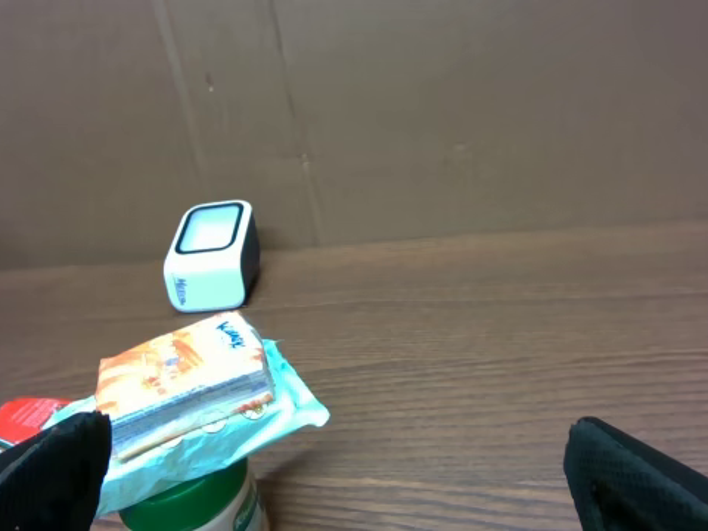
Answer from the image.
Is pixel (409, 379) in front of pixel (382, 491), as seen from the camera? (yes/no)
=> No.
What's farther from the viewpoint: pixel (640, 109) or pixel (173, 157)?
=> Pixel (173, 157).
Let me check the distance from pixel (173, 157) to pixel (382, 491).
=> 19.9 inches.
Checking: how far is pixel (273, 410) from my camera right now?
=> 8.6 inches.
